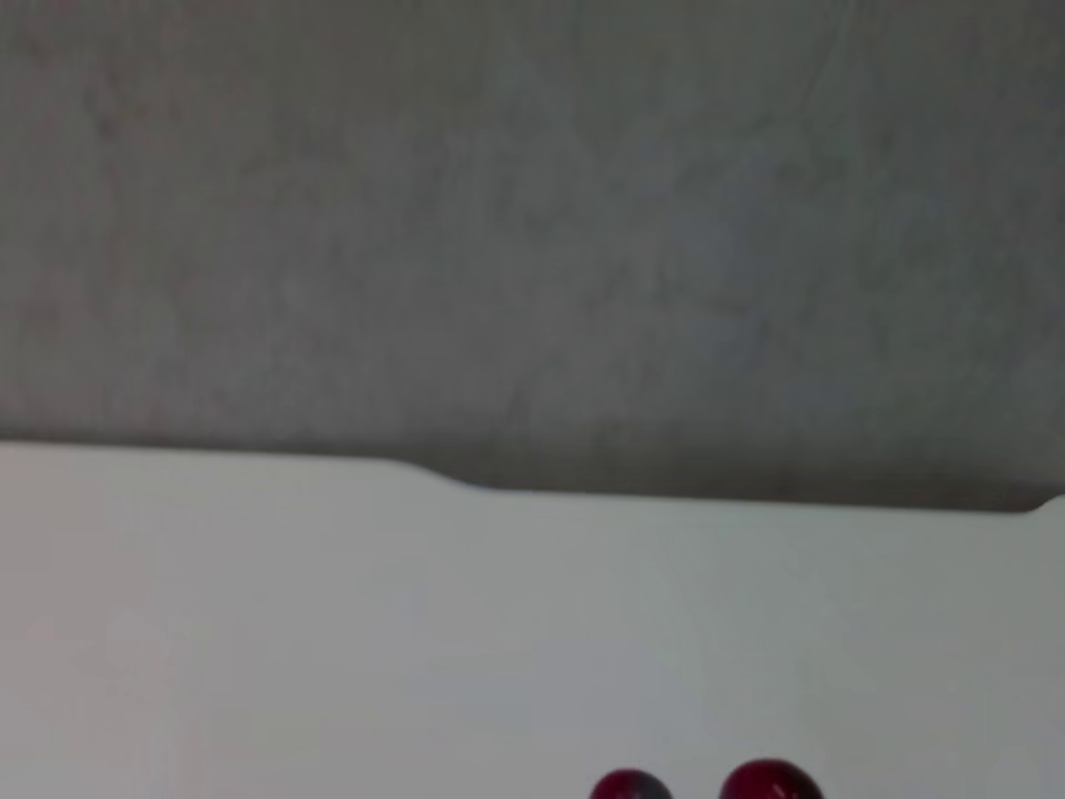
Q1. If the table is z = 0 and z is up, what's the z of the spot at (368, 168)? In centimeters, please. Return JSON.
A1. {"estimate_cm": 15.8}

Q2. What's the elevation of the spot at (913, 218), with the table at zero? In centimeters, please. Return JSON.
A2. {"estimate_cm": 16.2}

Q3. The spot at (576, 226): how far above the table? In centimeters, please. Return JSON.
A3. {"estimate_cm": 14.0}

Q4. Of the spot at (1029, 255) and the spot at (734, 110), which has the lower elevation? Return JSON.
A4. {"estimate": "spot at (1029, 255)"}

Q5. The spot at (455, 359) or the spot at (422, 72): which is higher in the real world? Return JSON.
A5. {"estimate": "spot at (422, 72)"}

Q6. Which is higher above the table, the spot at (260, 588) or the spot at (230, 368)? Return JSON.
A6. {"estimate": "spot at (230, 368)"}

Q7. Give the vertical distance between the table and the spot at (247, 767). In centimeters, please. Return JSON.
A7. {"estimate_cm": 0.0}

